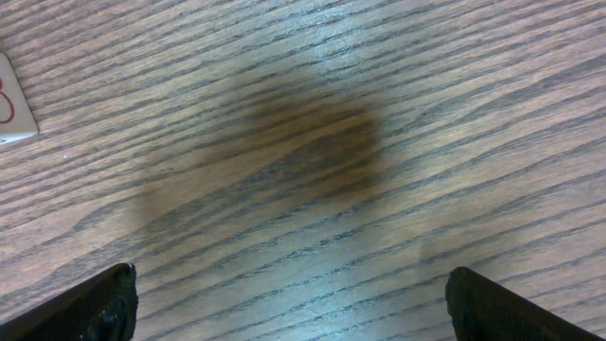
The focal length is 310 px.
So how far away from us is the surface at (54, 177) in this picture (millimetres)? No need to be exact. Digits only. 116
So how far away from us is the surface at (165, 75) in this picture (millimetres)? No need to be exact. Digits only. 107
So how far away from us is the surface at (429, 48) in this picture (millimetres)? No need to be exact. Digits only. 102
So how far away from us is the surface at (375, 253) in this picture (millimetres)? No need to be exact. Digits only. 118
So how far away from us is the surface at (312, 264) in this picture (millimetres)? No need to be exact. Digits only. 119
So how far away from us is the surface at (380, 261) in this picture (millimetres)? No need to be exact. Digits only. 118
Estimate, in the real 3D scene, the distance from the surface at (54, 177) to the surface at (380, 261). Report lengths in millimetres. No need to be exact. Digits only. 129
